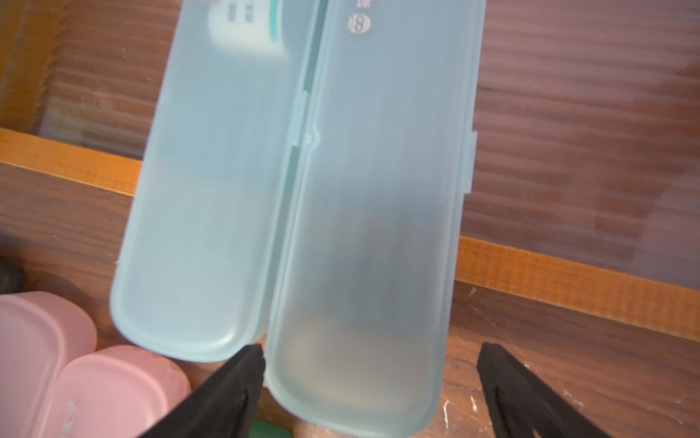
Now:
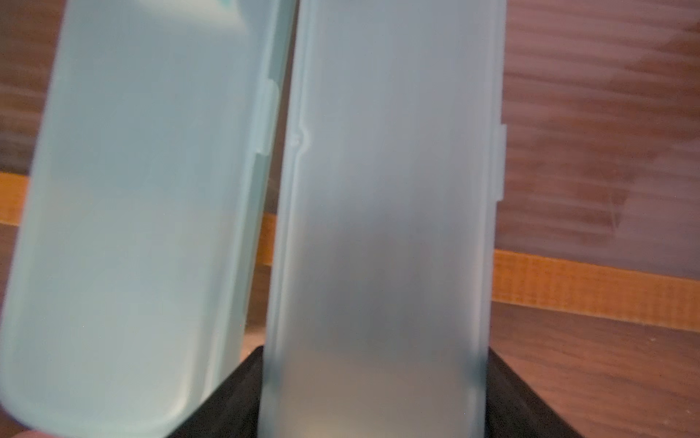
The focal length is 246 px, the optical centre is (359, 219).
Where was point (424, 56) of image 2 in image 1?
[433, 47]
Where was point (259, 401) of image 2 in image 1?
moved
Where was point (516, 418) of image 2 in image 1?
on the gripper
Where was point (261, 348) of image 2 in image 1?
moved
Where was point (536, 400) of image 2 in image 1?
on the gripper
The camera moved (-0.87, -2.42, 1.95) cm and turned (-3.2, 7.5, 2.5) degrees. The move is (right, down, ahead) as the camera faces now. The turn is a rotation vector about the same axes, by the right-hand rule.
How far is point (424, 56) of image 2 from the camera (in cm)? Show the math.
Same point in image 1: (433, 47)
Lens distortion: small, but non-square pixels can throw off triangulation
Depth by eye ≈ 9.3 cm
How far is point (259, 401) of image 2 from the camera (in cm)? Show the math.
Same point in image 1: it moved, so can't triangulate
Depth by eye ≈ 7.9 cm
